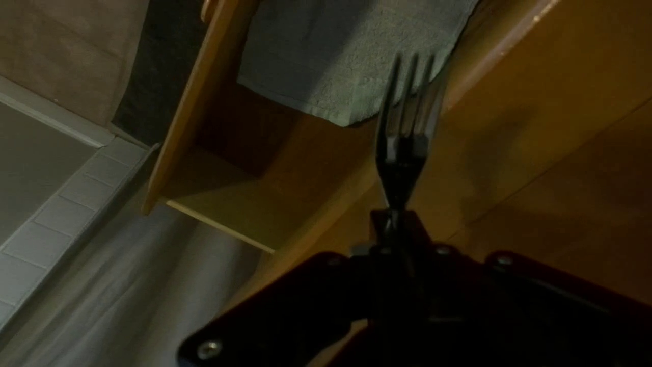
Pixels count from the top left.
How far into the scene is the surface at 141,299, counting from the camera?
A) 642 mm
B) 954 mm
B

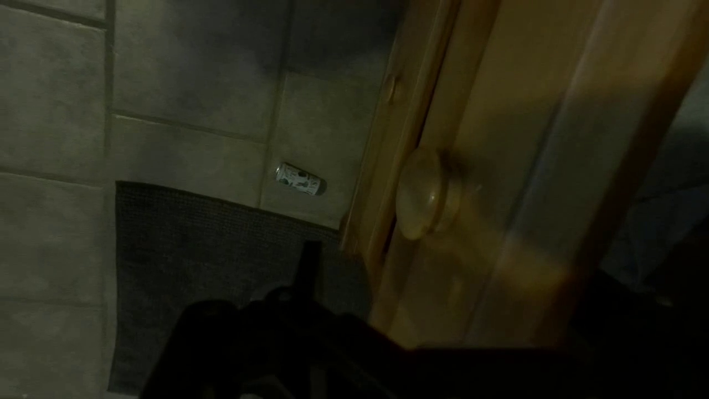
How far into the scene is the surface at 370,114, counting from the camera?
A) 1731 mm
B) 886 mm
B

